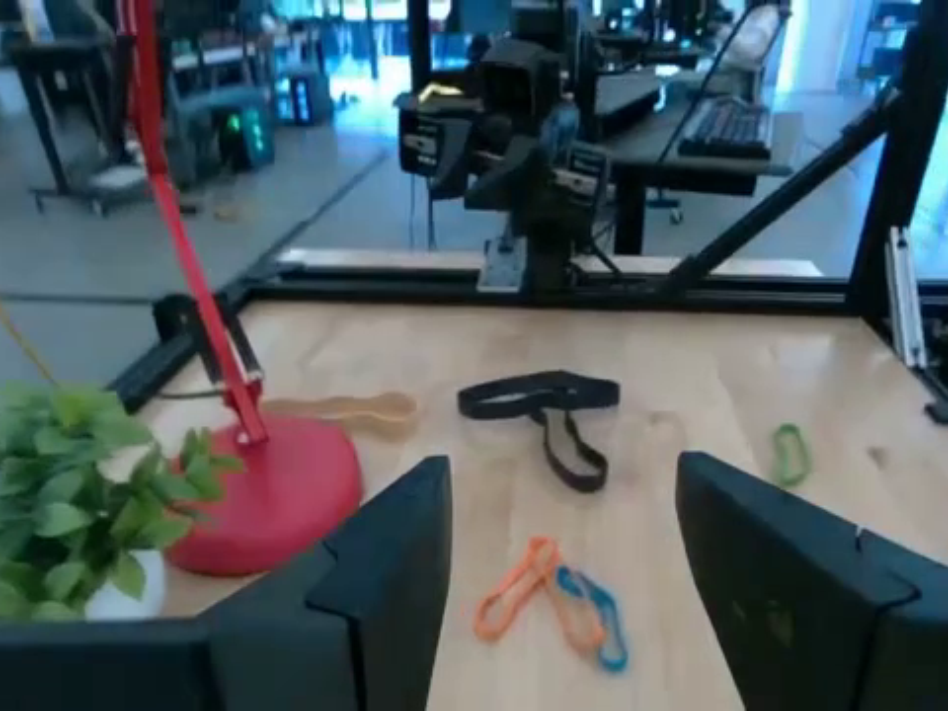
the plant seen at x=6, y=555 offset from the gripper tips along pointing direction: 131 millimeters.
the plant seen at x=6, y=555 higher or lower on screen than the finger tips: Lower.
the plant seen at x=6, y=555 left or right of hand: Left.
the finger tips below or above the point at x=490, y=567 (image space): Above.
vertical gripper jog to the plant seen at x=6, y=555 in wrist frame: Down 117 millimeters.
